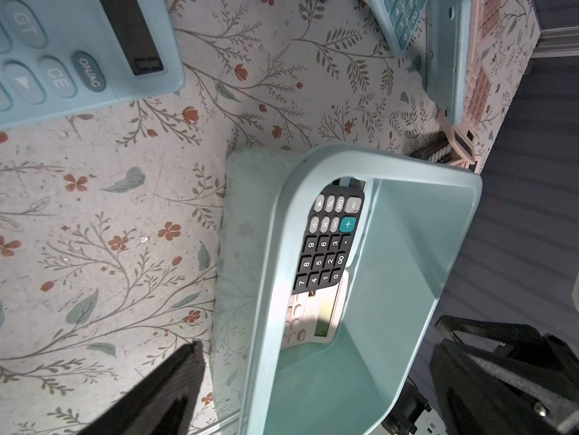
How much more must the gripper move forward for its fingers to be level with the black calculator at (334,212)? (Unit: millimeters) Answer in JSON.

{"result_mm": 166}

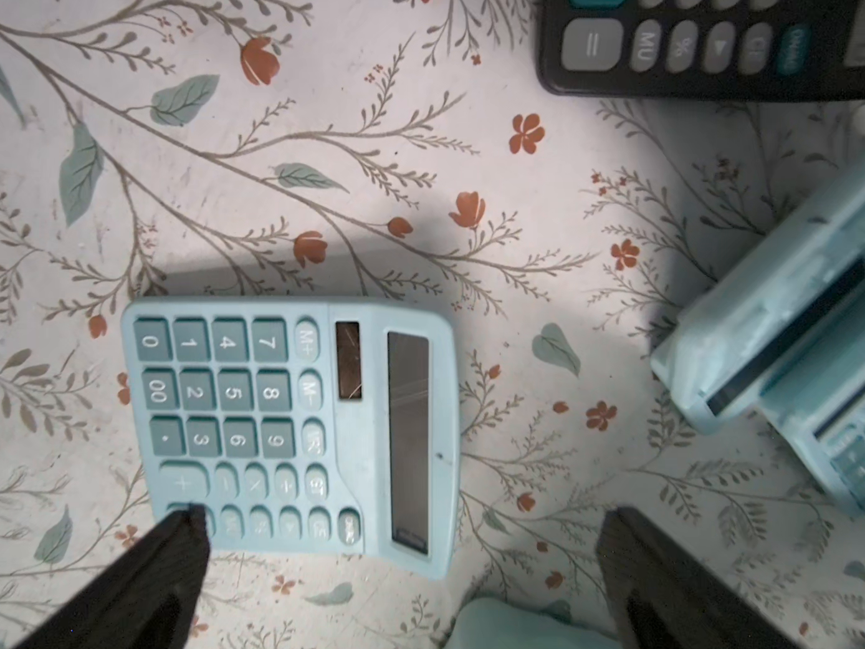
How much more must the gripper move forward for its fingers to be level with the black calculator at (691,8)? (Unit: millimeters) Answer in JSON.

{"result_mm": 127}

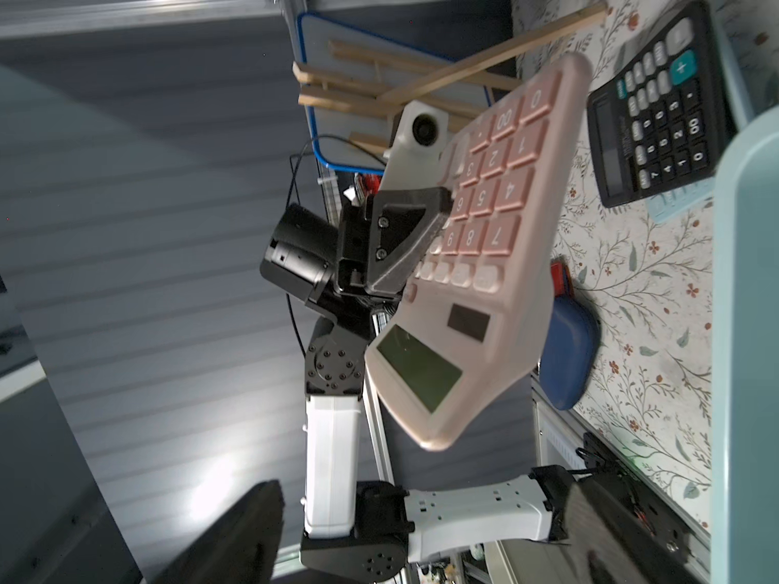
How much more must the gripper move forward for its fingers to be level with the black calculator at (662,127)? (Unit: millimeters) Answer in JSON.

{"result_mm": 269}

